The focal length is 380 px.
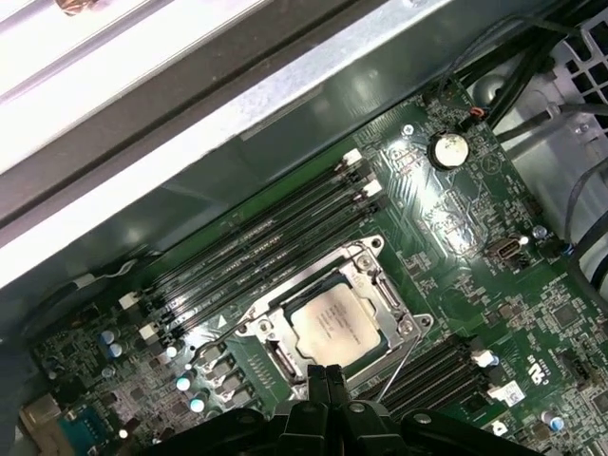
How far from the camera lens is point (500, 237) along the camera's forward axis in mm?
226

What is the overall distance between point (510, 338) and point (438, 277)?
0.06m

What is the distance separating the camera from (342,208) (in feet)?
0.73

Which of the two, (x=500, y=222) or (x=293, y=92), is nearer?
(x=293, y=92)

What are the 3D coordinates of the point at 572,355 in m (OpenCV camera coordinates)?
(0.164, 0.075, 0.227)

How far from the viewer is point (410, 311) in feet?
0.74

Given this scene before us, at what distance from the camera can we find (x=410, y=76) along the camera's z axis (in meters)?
0.18

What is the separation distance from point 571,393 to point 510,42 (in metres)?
0.22

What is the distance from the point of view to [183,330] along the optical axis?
221 mm

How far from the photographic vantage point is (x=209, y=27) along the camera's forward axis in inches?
9.46

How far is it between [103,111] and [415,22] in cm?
6.5

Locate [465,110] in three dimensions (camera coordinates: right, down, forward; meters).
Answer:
(0.096, -0.073, 0.223)

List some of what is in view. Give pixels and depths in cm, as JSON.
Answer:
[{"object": "thin locking lever", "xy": [399, 365], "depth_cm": 21.5}]

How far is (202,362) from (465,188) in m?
0.19

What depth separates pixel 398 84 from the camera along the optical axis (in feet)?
0.59

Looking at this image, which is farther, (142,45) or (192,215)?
(142,45)

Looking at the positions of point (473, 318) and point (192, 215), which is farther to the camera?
point (473, 318)

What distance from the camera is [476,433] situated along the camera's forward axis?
0.309 feet
